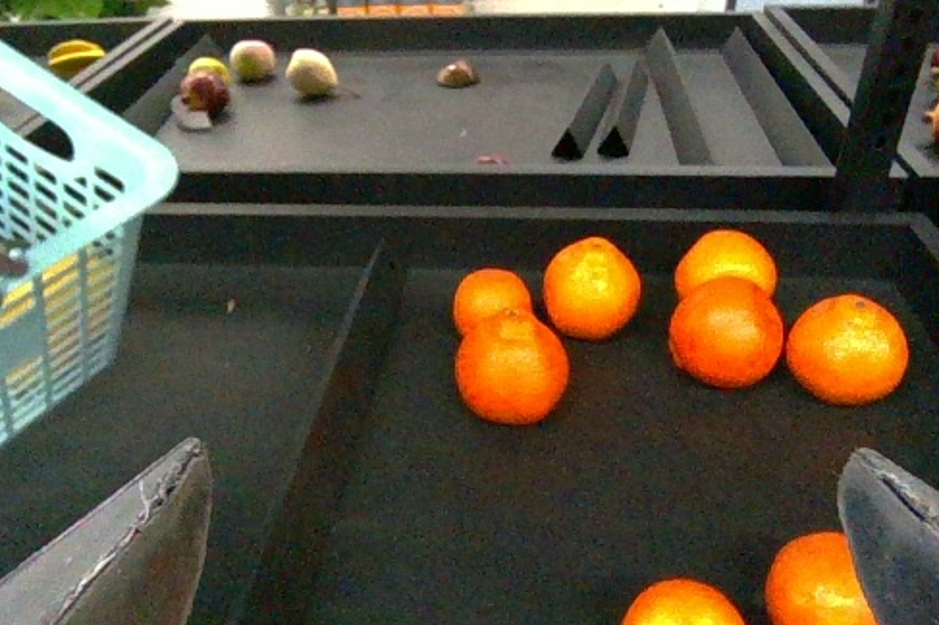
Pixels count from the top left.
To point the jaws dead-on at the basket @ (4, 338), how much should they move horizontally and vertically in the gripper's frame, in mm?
Move 246 millimeters to the left and 145 millimeters down.
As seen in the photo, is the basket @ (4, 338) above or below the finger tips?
In the photo, the basket @ (4, 338) is above the finger tips.
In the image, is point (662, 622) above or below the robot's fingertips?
In the image, point (662, 622) is below the robot's fingertips.
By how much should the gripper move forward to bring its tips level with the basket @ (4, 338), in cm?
Roughly 25.6 centimeters.
